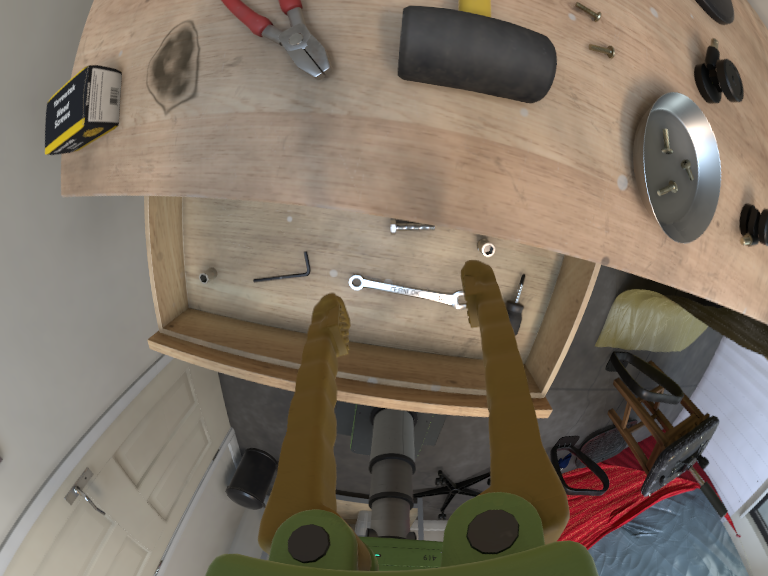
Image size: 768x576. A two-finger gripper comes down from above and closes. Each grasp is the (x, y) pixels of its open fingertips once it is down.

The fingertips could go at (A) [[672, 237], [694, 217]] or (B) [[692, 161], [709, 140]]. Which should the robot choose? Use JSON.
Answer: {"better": "B", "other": "too_narrow"}

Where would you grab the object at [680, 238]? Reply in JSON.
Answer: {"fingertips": [[683, 204], [683, 249]]}

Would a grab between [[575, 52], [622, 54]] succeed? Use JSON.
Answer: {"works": true}

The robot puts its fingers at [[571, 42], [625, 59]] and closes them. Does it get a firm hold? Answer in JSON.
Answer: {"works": true}

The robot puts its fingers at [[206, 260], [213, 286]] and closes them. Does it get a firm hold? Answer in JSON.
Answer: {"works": true}

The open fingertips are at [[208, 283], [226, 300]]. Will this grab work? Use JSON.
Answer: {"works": false, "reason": "finger_hits_object"}

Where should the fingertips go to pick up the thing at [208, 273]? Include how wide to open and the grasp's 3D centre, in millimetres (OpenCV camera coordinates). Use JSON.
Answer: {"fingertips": [[205, 262], [217, 284]], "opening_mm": 40, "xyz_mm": [-273, -23, 412]}

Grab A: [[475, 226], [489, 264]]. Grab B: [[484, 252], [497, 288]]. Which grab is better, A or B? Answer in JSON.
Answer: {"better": "A", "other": "finger_hits_object"}

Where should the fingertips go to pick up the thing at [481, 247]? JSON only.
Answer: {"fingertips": [[474, 256], [492, 235]]}

